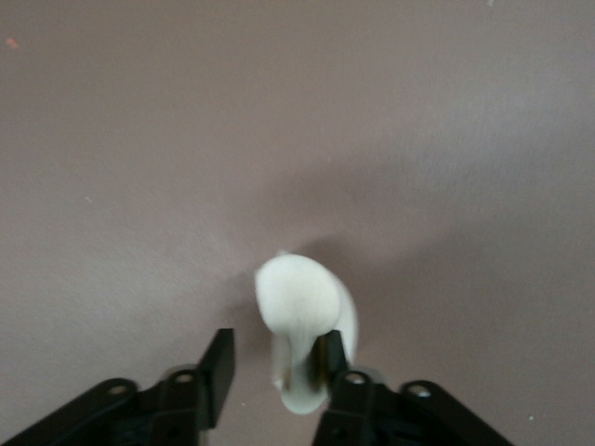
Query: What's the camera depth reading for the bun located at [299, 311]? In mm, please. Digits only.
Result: 159
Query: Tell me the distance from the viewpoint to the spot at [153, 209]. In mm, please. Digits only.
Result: 203
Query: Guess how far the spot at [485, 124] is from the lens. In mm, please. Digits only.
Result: 211
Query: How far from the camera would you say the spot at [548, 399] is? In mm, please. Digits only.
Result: 209
